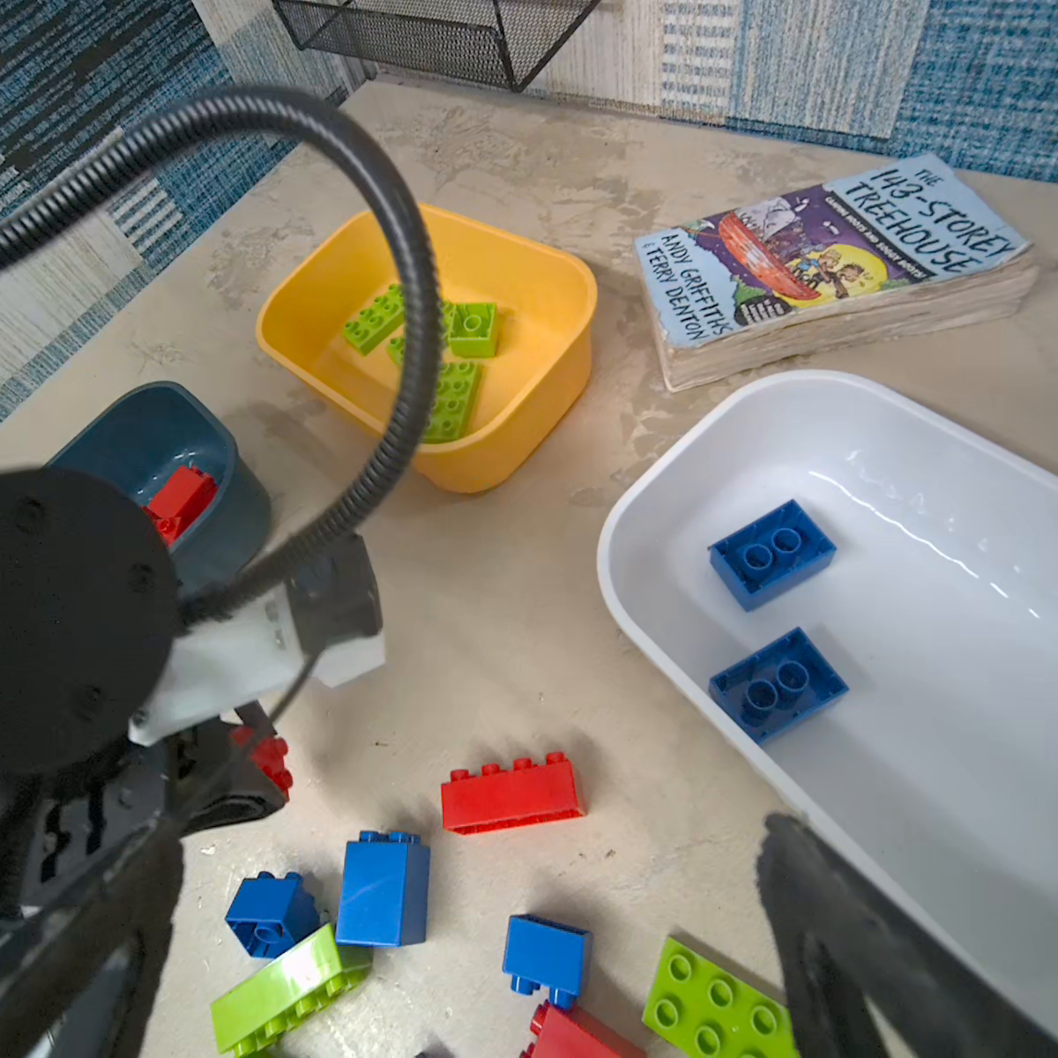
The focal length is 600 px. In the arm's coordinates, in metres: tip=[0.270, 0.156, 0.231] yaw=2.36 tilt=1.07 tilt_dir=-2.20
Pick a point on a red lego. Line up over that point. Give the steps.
Red lego: at (530, 795)
Spot straight below the gripper: (604, 920)
Error right in the picture ≈ -0.027 m
Error up in the picture ≈ 0.047 m
Picture right, in the arm's axes = (cos(yaw), sin(yaw)) = (cos(2.36), sin(2.36)) = (-0.710, 0.704)
Picture up, in the arm's axes = (-sin(yaw), cos(yaw)) = (-0.704, -0.710)
Move = error right × picture right + error up × picture up = -0.027 × (-0.710, 0.704) + 0.047 × (-0.704, -0.710) = (-0.014, -0.052) m
Goal = tip + move = (0.270, 0.156) + (-0.014, -0.052) = (0.256, 0.104) m
Length of the move = √((-0.014)² + (-0.052)²) = 0.054 m
Lined up already (within 0.02 m)? 0.054 ≥ 0.02, so no
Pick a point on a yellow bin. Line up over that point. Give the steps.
Yellow bin: at (542, 284)
Spot straight below the gripper: (604, 920)
Error right in the picture ≈ 0.003 m
Error up in the picture ≈ 0.356 m
Picture right, in the arm's axes = (cos(yaw), sin(yaw)) = (cos(2.36), sin(2.36)) = (-0.710, 0.704)
Picture up, in the arm's axes = (-sin(yaw), cos(yaw)) = (-0.704, -0.710)
Move = error right × picture right + error up × picture up = 0.003 × (-0.710, 0.704) + 0.356 × (-0.704, -0.710) = (-0.253, -0.251) m
Goal = tip + move = (0.270, 0.156) + (-0.253, -0.251) = (0.017, -0.095) m
Length of the move = √((-0.253)² + (-0.251)²) = 0.356 m
Lined up already (within 0.02 m)? 0.356 ≥ 0.02, so no
